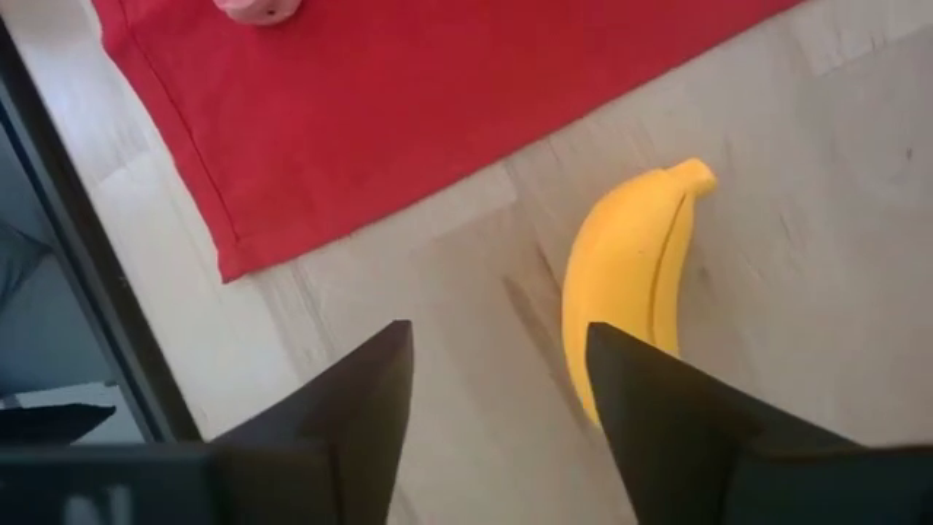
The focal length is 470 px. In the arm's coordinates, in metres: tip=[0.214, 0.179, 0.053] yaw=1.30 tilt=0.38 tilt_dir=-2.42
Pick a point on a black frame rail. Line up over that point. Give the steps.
Black frame rail: pixel (88, 292)
Going straight down, the gripper lands at: (551, 286)
Gap right in the picture ≈ -0.228 m
Gap up in the picture ≈ -0.018 m
Picture right, in the arm's axes = (cos(yaw), sin(yaw)) = (cos(1.30), sin(1.30)) = (0.267, 0.964)
Picture up, in the arm's axes = (-sin(yaw), cos(yaw)) = (-0.964, 0.267)
Move = gap right × picture right + gap up × picture up = -0.228 × (0.267, 0.964) + (-0.018) × (-0.964, 0.267) = (-0.044, -0.225) m
New position = tip + move = (0.214, 0.179) + (-0.044, -0.225) = (0.170, -0.046) m
Length of the move = √((-0.044)² + (-0.225)²) = 0.229 m
Lined up to begin with (within 0.02 m)? 0.229 ≥ 0.02, so no
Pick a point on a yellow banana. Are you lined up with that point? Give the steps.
Yellow banana: pixel (627, 285)
Going straight down, the gripper lands at: (551, 286)
Gap right in the picture ≈ 0.026 m
Gap up in the picture ≈ 0.007 m
Picture right, in the arm's axes = (cos(yaw), sin(yaw)) = (cos(1.30), sin(1.30)) = (0.267, 0.964)
Picture up, in the arm's axes = (-sin(yaw), cos(yaw)) = (-0.964, 0.267)
Move = gap right × picture right + gap up × picture up = 0.026 × (0.267, 0.964) + 0.007 × (-0.964, 0.267) = (0.000, 0.027) m
New position = tip + move = (0.214, 0.179) + (0.000, 0.027) = (0.214, 0.206) m
Length of the move = √(0.000² + 0.027²) = 0.027 m
Lined up (within 0.02 m)? 0.027 ≥ 0.02, so no
